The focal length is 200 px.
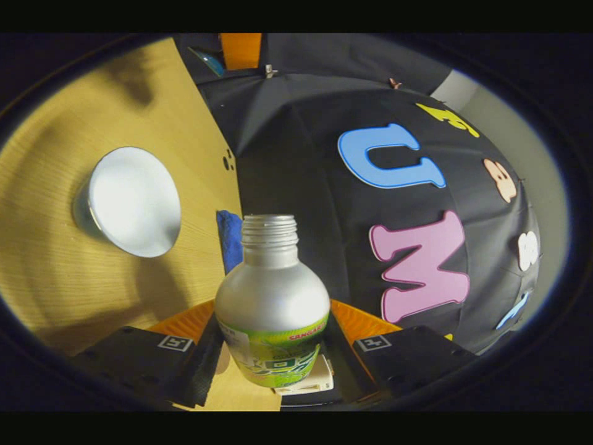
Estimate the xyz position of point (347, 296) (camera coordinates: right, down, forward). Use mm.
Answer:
(146, 230, 491)

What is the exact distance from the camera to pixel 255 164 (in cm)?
59.1

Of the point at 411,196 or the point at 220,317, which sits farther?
the point at 411,196

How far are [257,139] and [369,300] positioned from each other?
657 millimetres

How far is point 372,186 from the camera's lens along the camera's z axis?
53.1 centimetres

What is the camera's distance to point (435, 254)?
0.483 meters

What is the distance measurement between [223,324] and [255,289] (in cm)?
3.0

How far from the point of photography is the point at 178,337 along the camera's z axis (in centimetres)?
6.1

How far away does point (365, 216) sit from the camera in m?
0.525

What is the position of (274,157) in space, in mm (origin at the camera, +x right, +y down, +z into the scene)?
(-64, -232, 578)

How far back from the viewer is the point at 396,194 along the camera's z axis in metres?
0.522

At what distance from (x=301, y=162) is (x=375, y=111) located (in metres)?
0.345

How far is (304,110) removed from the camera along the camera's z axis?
1.681 feet

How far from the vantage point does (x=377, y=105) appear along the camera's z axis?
519 millimetres

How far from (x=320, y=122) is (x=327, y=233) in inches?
14.92

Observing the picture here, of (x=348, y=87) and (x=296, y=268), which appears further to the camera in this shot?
(x=348, y=87)

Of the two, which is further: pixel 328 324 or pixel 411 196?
pixel 411 196

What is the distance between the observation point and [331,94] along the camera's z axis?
465mm

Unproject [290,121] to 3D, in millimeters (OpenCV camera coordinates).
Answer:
(-9, -360, 538)

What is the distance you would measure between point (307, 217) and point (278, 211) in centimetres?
8.7

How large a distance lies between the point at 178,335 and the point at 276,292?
5.7cm
